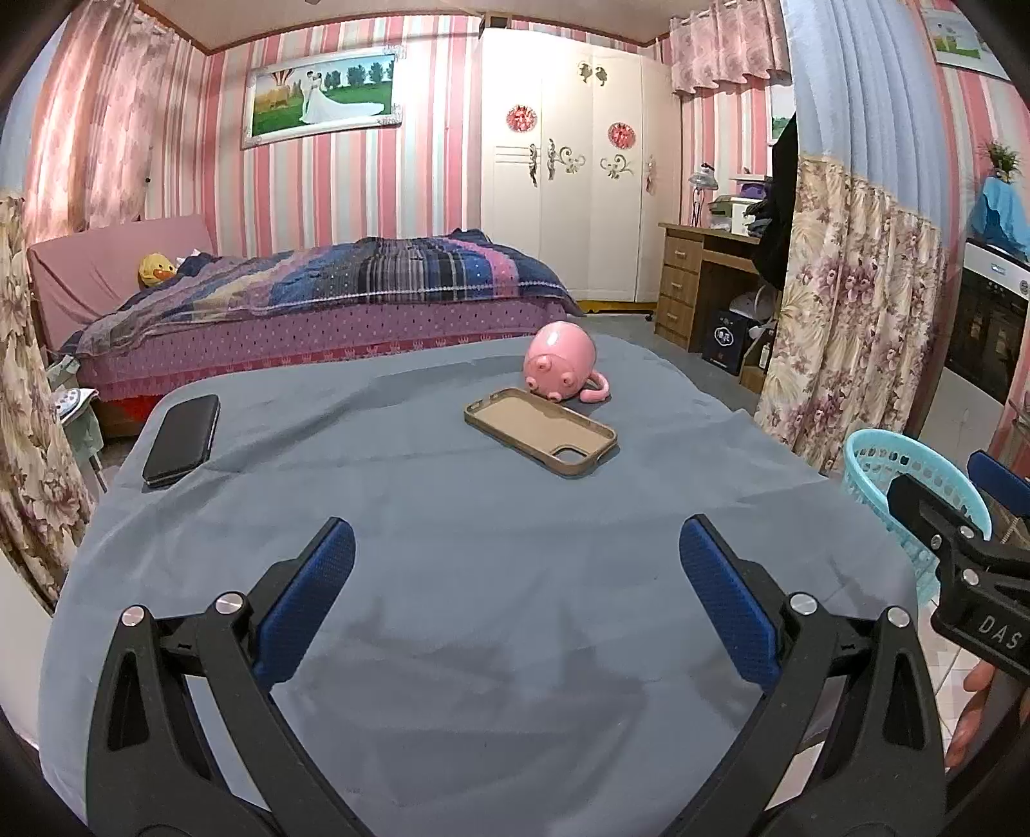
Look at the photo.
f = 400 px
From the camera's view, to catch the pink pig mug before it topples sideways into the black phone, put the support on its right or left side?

left

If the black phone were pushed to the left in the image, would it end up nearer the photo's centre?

no

